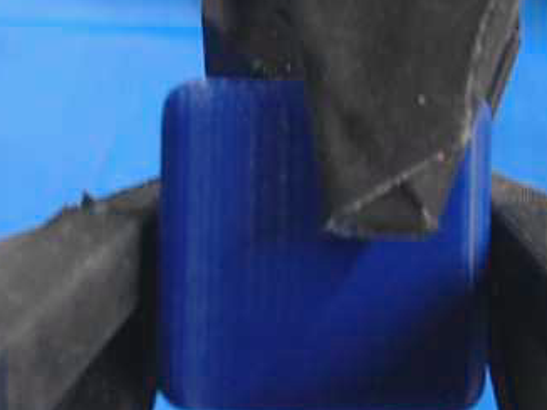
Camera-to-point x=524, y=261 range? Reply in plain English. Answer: Along the camera's viewing axis, point x=524, y=261 is 128mm out.
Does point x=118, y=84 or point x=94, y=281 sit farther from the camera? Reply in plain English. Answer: Of the pair point x=118, y=84 and point x=94, y=281, the one farther out is point x=118, y=84.
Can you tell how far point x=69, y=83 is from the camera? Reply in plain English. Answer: Point x=69, y=83 has a depth from the camera of 554mm.
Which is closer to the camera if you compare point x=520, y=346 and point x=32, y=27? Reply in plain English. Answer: Out of point x=520, y=346 and point x=32, y=27, closest to the camera is point x=520, y=346.
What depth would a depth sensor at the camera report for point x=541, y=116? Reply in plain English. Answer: The photo places point x=541, y=116 at a depth of 550mm.
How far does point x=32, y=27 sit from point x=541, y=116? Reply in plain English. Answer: Point x=541, y=116 and point x=32, y=27 are 277mm apart.
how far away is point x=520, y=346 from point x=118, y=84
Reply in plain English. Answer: The estimated distance from point x=520, y=346 to point x=118, y=84 is 440mm.
